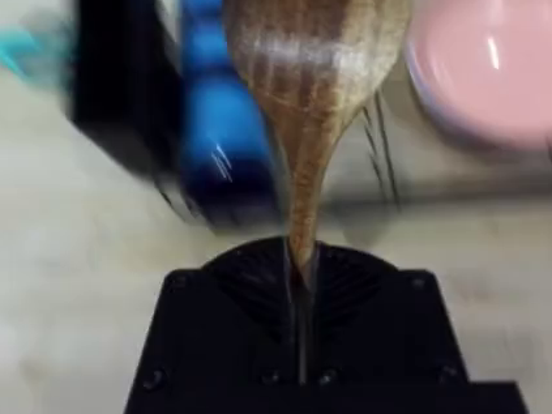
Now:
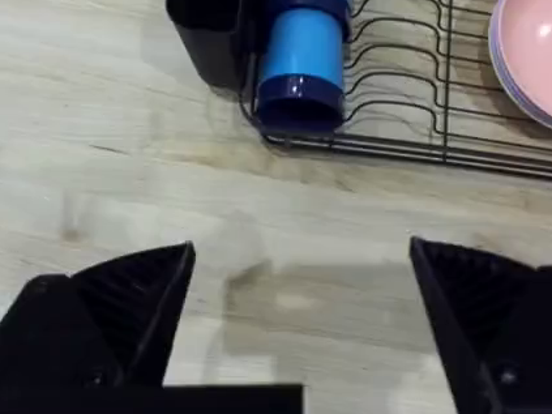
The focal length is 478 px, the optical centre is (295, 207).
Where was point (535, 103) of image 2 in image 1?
[472, 128]
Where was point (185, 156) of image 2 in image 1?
[129, 255]
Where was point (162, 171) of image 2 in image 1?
[106, 276]
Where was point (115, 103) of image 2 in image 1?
[51, 217]
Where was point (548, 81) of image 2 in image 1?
[484, 104]
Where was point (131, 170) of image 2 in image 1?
[73, 282]
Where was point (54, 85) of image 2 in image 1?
out of view
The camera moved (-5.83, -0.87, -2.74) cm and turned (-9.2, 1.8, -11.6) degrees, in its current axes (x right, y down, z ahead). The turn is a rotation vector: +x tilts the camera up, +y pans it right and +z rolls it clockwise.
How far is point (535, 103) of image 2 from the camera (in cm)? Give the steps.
Same point in image 1: (472, 128)
Lens distortion: small
Corrected for the turn = (472, 128) rotated by (9.2, -1.8, 11.6) degrees = (481, 86)
Disparity in x = 481 - 535 = -54 px
Pixels from centre = 481 - 295 = 186 px
Depth = (focal length · move right - pixels from centre · move ahead) / disparity = (478 · (-5.83) - 186 · (-2.74)) / (-54) = (-2786.74 - (-509.64)) / (-54) = -2277.1 / (-54) = 42.2 cm
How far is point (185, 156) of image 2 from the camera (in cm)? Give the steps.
Same point in image 1: (129, 255)
Lens distortion: small
Corrected for the turn = (129, 255) rotated by (9.2, -1.8, 11.6) degrees = (113, 142)
Disparity in x = 113 - 185 = -72 px
Pixels from centre = 113 - 295 = -182 px
Depth = (focal length · move right - pixels from centre · move ahead) / disparity = (478 · (-5.83) - (-182) · (-2.74)) / (-72) = (-2786.74 - 498.68) / (-72) = -3285.42 / (-72) = 45.6 cm
